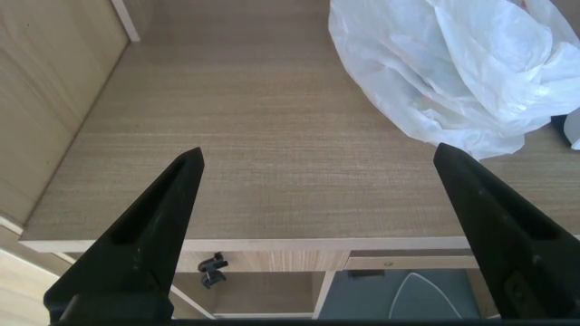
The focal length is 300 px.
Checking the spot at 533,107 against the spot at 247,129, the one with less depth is the spot at 533,107.
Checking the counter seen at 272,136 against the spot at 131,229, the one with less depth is the spot at 131,229.
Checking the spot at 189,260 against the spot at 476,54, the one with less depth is the spot at 476,54.
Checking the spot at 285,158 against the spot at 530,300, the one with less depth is the spot at 530,300.
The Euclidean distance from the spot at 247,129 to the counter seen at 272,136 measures 30 millimetres.
